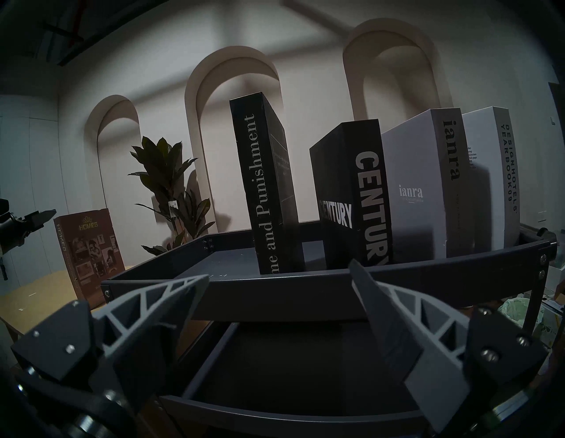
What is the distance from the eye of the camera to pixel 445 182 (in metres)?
0.220

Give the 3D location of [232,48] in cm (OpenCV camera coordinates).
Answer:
(-38.1, -139.0, 157.1)

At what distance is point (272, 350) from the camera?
522 millimetres

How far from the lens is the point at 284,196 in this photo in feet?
0.931

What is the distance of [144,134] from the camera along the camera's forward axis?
175.1 centimetres

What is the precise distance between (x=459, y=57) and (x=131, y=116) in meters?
2.987

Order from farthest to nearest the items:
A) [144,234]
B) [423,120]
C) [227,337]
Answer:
[144,234]
[227,337]
[423,120]

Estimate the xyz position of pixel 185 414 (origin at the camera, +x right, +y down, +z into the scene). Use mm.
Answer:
(-188, 389, 357)

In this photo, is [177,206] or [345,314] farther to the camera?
[177,206]

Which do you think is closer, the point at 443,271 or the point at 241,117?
the point at 443,271

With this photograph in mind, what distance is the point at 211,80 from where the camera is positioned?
1.788m

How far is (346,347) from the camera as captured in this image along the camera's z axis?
487 millimetres

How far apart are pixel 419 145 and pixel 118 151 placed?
262.9cm

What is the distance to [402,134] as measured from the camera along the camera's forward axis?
0.898 ft

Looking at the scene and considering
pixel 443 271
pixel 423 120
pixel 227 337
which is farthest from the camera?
pixel 227 337

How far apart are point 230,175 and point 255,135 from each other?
5.691ft

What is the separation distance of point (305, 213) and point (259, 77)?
122.0 centimetres

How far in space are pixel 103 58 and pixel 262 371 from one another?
2.951 m

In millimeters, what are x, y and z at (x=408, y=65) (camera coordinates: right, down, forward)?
(1063, -1279, 1527)

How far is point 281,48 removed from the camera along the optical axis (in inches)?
58.64

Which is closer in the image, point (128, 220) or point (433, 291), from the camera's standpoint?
point (433, 291)

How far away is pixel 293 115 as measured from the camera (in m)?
1.559

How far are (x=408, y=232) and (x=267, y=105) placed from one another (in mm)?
269
